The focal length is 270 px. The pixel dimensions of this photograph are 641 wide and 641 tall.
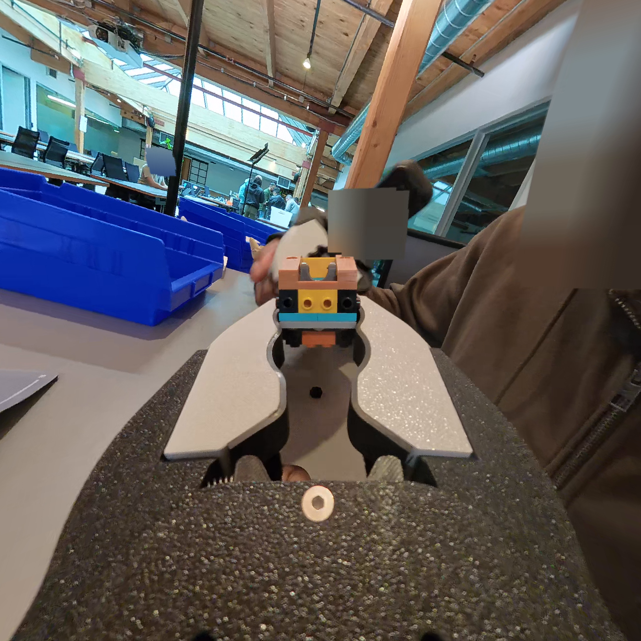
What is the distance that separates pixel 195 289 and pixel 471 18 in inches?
110.15

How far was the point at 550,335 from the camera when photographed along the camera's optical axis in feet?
0.811

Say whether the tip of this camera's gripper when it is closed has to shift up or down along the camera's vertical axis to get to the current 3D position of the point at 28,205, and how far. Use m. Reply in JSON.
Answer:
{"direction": "up", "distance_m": 0.097}

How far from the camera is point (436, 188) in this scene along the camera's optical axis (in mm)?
4281

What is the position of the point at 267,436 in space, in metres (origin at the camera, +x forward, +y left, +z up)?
(0.070, 0.014, -0.030)

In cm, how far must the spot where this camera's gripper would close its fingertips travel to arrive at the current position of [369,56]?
519.6

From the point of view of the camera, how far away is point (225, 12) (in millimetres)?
3798

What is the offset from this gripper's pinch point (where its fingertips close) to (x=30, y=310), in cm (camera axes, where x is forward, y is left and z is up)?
(12.3, 28.8, 0.0)

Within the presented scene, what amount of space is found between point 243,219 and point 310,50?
4.623 m

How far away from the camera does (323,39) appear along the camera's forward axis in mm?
3781

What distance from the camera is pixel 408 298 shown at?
431 millimetres

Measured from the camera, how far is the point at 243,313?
0.438 metres

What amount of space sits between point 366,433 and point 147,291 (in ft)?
0.987

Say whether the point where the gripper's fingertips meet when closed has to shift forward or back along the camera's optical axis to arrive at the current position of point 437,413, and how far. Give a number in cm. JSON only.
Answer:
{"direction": "back", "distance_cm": 7.3}

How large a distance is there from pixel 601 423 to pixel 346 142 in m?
5.773

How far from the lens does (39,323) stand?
0.833ft

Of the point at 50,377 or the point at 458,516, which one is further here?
the point at 50,377

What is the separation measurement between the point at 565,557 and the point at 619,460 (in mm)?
214

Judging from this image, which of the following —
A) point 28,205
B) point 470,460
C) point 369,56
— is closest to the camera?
point 470,460

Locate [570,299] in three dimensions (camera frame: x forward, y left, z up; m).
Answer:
(0.241, -0.223, 0.019)

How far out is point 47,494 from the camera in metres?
0.135

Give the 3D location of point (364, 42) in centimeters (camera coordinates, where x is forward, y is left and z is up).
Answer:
(321.5, -52.9, 332.6)

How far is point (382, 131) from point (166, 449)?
1965mm

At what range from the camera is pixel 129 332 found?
0.286 meters

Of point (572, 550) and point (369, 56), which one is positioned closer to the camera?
point (572, 550)

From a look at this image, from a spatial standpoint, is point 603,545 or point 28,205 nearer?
point 603,545

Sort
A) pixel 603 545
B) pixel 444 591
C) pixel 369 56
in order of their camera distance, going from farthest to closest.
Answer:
pixel 369 56 > pixel 603 545 > pixel 444 591
